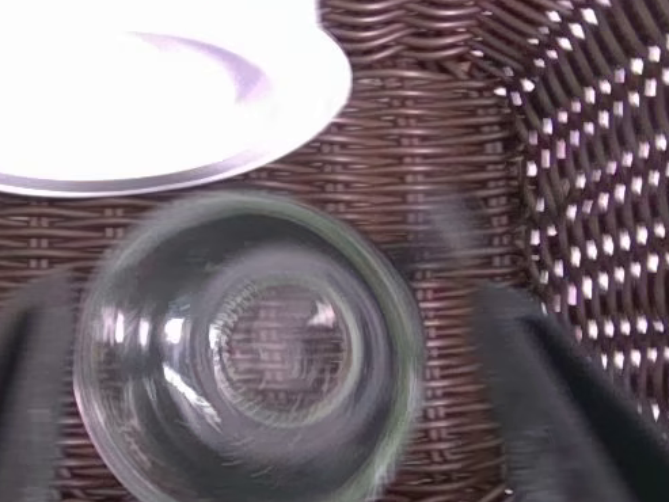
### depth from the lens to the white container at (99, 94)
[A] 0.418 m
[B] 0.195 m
[B]

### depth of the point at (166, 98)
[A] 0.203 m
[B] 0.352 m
[A]

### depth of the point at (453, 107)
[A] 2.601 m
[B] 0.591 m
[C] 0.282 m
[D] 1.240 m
[C]

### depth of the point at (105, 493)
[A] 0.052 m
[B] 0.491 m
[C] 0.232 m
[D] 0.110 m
[C]

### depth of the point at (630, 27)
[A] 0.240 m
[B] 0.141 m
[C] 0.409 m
[A]

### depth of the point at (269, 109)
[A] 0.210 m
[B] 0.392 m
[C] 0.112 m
[A]

